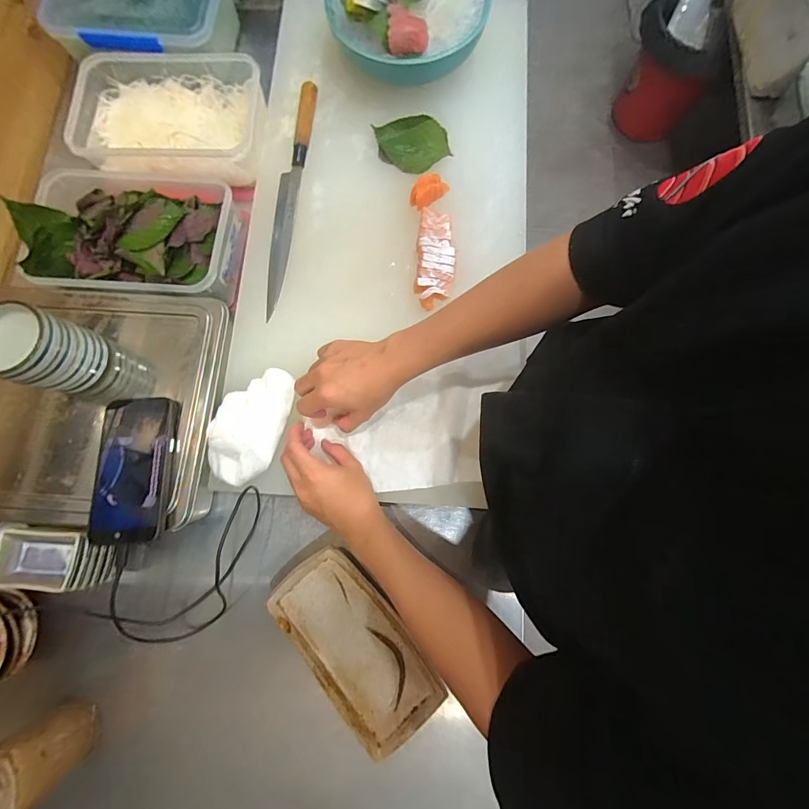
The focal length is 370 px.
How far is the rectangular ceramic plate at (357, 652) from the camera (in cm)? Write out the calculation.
Endpoints: (297, 562), (415, 733)
Real span ≈ 24.2 cm
Span in the image = √((415 − 297)² + (733 − 562)²) = 208 px
Depth = focal length × real span / span in the image = 370 × 24.2 / 208 = 43.0 cm
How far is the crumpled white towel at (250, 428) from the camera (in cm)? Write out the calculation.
Endpoints: (274, 368), (227, 485)
Real span ≈ 15.2 cm
Span in the image = √((274 − 227)² + (485 − 368)²) = 126 px
Depth = focal length × real span / span in the image = 370 × 15.2 / 126 = 44.6 cm
